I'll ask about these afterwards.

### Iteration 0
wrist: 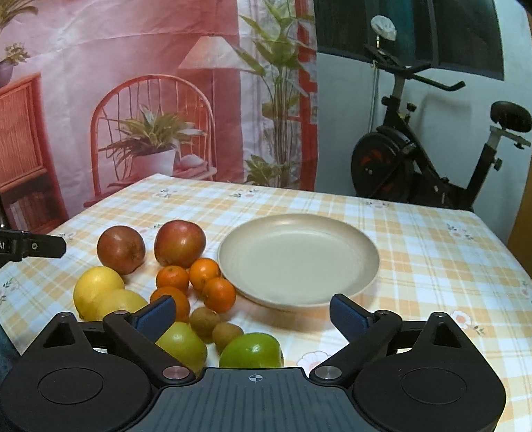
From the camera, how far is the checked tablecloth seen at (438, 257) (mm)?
320 millimetres.
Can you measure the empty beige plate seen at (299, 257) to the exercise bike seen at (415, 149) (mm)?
1113 millimetres.
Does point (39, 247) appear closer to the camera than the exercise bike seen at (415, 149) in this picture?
Yes.

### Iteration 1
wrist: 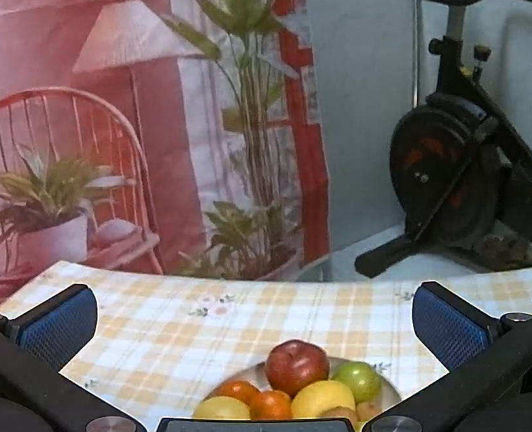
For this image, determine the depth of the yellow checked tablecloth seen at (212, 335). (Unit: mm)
588 millimetres.
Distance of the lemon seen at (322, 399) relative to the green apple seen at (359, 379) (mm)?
50 millimetres.
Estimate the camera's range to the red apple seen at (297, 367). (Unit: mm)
429 millimetres.
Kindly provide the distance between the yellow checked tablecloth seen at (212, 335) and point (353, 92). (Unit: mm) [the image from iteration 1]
1277 millimetres.
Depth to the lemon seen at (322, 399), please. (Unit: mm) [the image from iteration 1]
385 millimetres.
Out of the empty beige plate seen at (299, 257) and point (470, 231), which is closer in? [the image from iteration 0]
The empty beige plate seen at (299, 257).
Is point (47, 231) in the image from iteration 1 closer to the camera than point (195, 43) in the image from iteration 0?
No.
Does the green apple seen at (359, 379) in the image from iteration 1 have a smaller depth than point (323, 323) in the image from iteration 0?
No.
